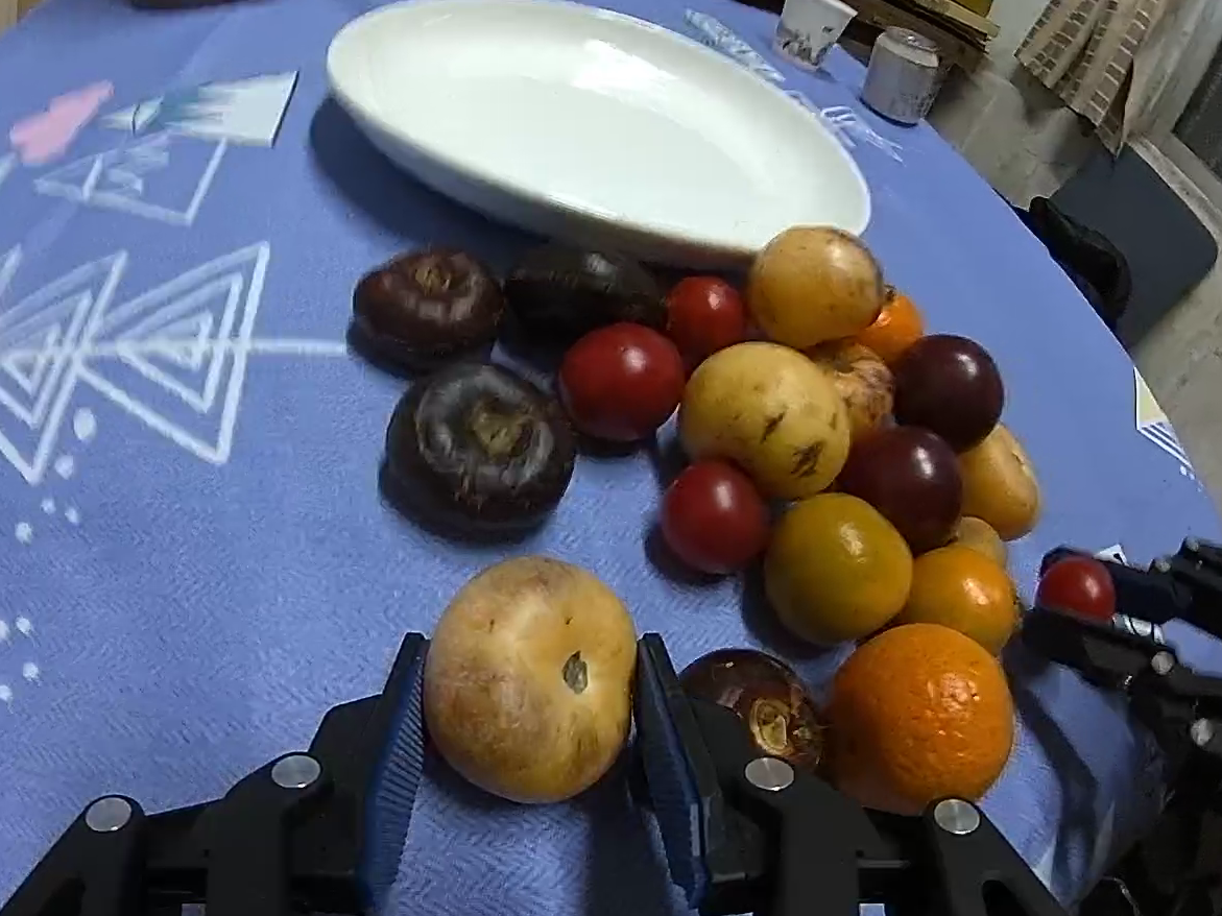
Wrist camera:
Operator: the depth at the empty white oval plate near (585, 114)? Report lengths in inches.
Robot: 11.0
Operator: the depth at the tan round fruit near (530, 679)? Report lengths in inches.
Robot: 3.9
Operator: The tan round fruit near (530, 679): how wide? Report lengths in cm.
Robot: 3.6
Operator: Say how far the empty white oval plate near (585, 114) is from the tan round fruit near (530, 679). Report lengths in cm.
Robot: 28.4
